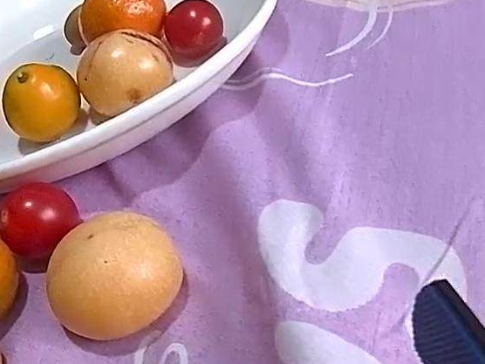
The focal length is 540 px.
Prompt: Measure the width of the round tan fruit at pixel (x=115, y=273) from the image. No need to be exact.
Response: 5 centimeters

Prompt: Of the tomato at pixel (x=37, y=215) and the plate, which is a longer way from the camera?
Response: the plate

